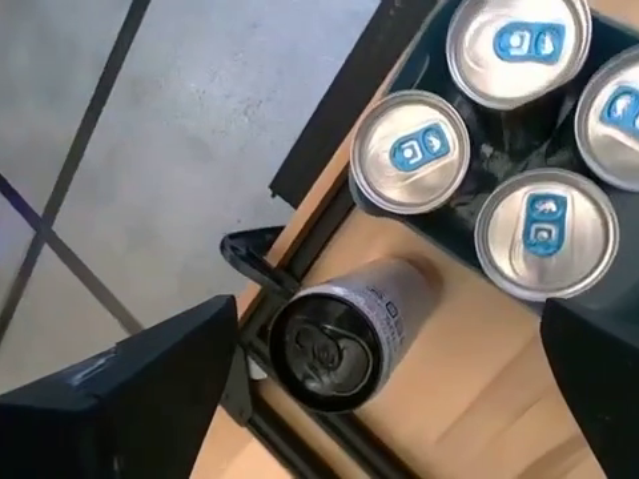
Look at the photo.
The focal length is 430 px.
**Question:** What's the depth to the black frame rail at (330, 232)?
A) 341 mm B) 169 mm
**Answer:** A)

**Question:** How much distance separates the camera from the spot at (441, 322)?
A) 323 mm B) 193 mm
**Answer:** A)

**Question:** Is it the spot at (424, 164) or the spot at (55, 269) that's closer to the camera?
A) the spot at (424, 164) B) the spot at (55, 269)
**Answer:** A)

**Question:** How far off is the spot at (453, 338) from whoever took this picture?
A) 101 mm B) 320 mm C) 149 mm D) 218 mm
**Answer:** B)

